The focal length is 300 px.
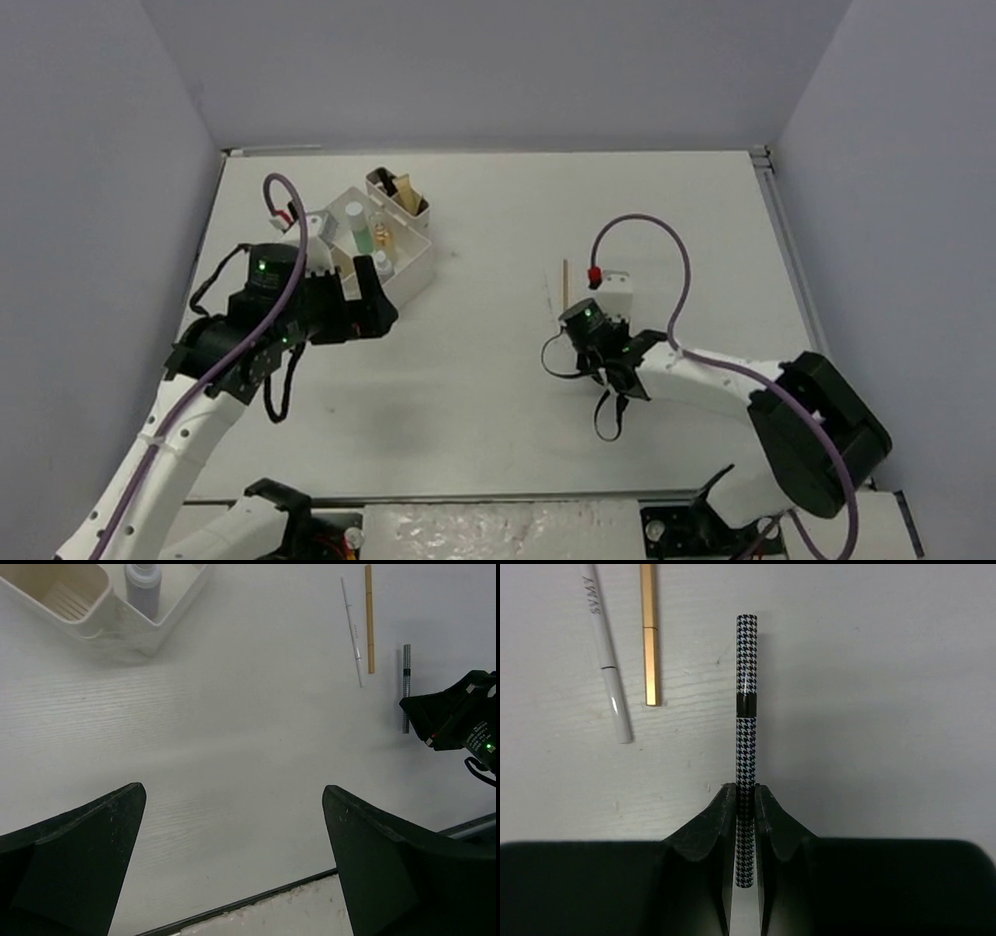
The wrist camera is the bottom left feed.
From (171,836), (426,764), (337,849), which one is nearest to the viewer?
(337,849)

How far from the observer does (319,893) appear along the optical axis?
420 mm

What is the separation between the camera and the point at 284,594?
1.259ft

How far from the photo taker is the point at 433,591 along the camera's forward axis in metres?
0.47

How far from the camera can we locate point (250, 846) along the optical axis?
15.06 inches

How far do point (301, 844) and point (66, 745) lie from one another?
30.7 cm

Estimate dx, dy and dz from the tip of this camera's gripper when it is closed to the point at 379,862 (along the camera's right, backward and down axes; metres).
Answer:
(0.045, 0.061, 0.015)

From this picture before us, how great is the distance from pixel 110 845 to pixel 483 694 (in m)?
0.38

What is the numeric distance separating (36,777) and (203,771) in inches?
6.70

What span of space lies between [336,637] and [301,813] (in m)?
0.24

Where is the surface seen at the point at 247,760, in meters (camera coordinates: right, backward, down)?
(0.002, -0.376, 0.007)

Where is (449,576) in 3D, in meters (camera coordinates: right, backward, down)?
(0.330, -0.481, -0.286)

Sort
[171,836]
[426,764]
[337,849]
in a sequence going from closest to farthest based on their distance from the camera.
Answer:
[337,849]
[171,836]
[426,764]

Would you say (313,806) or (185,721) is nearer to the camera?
(185,721)

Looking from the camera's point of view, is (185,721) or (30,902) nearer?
(30,902)

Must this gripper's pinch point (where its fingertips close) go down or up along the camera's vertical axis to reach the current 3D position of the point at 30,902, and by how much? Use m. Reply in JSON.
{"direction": "down", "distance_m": 0.018}

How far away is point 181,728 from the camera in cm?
34.7

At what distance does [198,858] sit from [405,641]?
0.43 m

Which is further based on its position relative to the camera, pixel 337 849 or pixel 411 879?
pixel 337 849

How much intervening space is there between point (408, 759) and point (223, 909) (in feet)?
1.14

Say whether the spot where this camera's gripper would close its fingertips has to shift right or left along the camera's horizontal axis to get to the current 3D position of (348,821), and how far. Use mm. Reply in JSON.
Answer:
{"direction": "right", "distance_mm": 45}

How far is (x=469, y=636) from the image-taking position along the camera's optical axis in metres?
0.50

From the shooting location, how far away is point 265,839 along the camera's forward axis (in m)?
0.39

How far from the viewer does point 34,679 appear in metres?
0.29

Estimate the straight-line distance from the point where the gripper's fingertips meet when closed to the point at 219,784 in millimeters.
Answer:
218

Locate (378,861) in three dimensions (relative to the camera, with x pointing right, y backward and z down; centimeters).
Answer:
(4.0, -8.9, 3.2)

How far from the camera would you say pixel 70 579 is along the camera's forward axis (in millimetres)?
241
